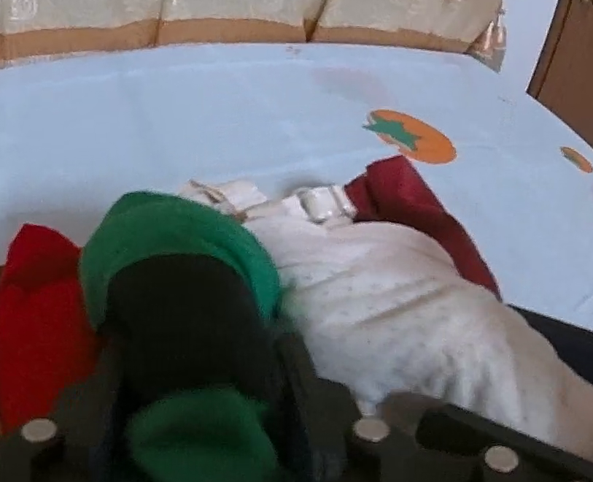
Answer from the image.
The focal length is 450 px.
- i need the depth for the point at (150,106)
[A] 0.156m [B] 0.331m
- B
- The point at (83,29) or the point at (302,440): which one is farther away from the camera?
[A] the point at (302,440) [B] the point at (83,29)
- B
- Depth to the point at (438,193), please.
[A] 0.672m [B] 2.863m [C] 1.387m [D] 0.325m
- D
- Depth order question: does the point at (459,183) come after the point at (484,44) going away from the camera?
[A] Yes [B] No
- B
